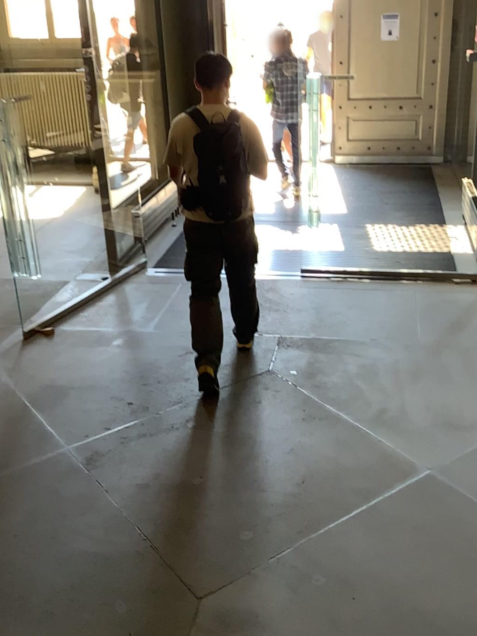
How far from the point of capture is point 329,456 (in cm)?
363

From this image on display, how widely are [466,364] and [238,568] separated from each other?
80.0 inches

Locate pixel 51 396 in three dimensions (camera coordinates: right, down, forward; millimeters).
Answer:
(-1026, 426, 4219)

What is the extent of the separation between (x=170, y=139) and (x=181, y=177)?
22 cm

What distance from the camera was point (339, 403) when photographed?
405cm

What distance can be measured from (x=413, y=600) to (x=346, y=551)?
1.11 ft

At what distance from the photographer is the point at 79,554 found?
3.09 metres

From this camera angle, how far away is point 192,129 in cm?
384

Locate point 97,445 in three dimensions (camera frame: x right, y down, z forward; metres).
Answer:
(-0.69, 0.62, 3.79)

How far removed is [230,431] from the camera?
3.86m

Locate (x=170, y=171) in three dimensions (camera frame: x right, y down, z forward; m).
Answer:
(-0.36, -0.79, 4.02)

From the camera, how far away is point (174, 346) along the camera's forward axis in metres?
4.73

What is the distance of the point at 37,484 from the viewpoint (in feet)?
11.5

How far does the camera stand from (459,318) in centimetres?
489

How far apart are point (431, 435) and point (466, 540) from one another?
76cm

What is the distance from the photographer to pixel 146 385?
4305 mm
